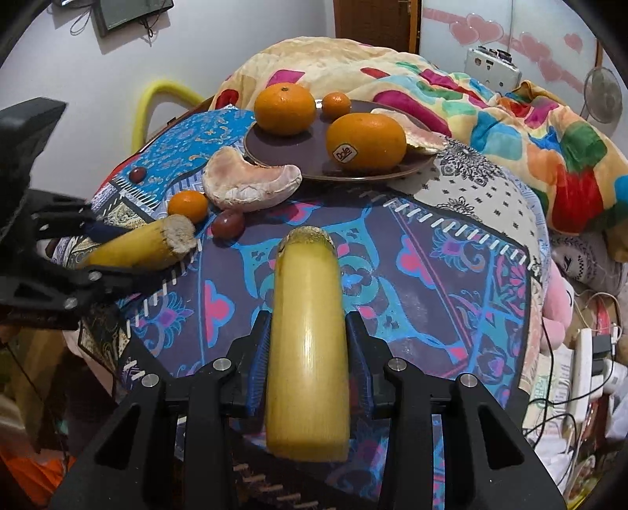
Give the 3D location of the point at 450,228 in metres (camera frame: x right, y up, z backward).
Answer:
(0.107, 0.023, -0.158)

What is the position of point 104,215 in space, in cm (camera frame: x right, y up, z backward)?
(-24.5, 5.4, -21.3)

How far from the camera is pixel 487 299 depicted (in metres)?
0.123

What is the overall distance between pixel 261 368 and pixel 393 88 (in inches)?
18.33

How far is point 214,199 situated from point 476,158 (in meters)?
0.264

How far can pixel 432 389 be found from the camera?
64 mm

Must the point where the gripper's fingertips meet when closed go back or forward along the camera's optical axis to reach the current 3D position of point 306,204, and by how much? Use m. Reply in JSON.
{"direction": "forward", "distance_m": 0.050}

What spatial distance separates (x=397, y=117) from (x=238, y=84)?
1.899 feet

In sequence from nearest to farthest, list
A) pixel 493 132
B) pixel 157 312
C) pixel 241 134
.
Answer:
pixel 157 312 < pixel 241 134 < pixel 493 132

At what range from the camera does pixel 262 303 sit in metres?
0.136

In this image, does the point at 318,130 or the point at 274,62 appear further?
the point at 274,62

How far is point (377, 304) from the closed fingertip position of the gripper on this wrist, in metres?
0.041

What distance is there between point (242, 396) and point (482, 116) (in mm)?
567

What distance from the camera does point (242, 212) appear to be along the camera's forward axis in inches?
6.63

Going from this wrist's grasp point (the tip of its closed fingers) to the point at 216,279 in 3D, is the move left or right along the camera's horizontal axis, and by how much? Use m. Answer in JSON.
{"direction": "left", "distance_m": 0.059}

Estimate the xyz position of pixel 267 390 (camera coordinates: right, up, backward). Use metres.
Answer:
(-0.016, -0.054, -0.089)

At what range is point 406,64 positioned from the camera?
56.5 centimetres

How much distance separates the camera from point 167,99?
933 millimetres

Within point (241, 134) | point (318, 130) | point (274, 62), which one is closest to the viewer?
point (318, 130)

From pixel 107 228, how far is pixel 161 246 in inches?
2.33

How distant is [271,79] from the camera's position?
492 millimetres

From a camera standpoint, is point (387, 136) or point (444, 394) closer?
point (444, 394)

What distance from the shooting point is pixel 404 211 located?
171 mm

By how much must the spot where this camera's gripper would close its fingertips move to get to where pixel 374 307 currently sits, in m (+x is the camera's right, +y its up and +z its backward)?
(0.037, 0.010, -0.003)

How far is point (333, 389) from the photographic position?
83 millimetres

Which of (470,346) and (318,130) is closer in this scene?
(470,346)

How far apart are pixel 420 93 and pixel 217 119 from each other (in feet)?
1.383
